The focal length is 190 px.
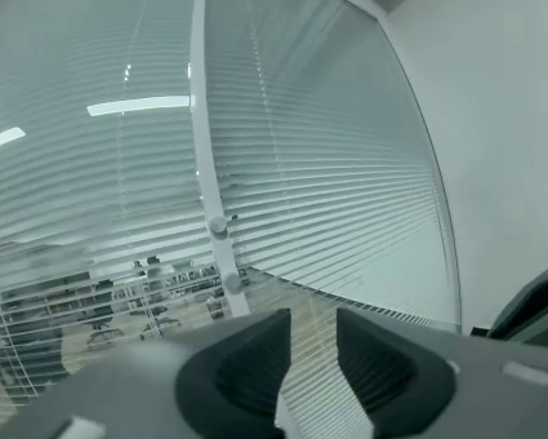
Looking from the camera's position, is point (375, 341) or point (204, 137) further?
point (204, 137)

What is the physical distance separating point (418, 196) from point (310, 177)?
1.630ft

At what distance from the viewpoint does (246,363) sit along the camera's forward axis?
0.222ft

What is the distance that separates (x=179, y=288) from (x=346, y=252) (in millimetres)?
364

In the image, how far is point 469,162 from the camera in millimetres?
571

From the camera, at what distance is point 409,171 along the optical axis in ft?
1.987

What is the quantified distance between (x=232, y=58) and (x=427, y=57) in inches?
38.96

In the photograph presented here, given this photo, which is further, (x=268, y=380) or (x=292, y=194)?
(x=292, y=194)

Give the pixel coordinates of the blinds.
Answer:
[317, 187]

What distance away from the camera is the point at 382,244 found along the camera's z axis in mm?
508

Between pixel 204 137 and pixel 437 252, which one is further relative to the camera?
pixel 437 252

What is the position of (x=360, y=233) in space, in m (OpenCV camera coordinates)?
(0.228, 0.037, 0.481)

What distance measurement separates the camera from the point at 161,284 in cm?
27.6

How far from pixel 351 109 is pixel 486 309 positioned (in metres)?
1.124

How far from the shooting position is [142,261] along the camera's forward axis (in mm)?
267

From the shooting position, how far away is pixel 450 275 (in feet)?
2.092

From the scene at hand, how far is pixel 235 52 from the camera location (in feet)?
1.279

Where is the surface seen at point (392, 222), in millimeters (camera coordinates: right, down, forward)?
(371, 11, 539)
